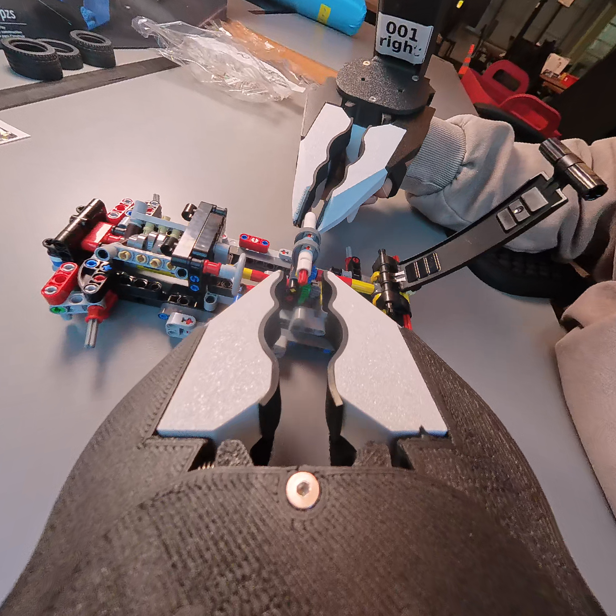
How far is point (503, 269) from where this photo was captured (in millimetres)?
303

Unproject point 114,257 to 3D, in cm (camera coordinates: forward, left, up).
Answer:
(14.9, 10.5, 2.7)

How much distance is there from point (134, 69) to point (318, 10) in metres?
0.735

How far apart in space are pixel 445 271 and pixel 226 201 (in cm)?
20.4

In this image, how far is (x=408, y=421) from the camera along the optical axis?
2.65 inches

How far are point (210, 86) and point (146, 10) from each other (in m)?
0.138

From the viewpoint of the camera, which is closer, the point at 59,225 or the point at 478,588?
the point at 478,588

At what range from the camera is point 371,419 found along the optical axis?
0.067 metres

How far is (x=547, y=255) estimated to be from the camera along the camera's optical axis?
13.90 inches

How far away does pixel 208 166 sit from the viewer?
28.4 cm

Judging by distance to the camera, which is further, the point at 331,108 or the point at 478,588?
the point at 331,108

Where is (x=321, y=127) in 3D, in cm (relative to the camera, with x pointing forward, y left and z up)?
(19.8, -0.9, 13.1)

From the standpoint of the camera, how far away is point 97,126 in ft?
0.874

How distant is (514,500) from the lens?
5.4 centimetres

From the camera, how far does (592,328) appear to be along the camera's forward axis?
243 mm

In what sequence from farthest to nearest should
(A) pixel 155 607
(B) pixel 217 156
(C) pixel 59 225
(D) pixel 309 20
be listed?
1. (D) pixel 309 20
2. (B) pixel 217 156
3. (C) pixel 59 225
4. (A) pixel 155 607

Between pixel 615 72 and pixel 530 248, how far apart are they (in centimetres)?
114.0

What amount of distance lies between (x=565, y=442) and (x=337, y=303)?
0.772 ft

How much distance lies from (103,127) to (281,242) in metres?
0.216

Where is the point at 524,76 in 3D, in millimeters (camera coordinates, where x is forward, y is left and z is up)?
(1042, -822, 879)

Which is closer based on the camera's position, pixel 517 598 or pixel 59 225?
pixel 517 598

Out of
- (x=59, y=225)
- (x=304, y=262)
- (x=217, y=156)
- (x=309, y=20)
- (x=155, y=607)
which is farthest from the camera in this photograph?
(x=309, y=20)

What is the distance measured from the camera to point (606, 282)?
0.282 meters
